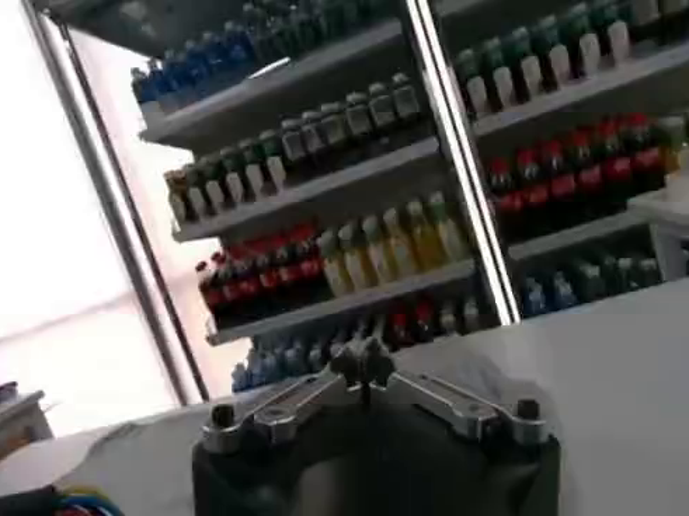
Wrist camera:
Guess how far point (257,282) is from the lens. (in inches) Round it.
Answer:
58 inches
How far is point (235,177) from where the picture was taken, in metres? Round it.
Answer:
1.47 metres
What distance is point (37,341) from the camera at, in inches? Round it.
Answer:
99 inches
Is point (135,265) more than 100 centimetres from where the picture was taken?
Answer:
yes
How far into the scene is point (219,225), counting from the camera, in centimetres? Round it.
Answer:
149 centimetres
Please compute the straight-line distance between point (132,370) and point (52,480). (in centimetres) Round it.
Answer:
199 centimetres
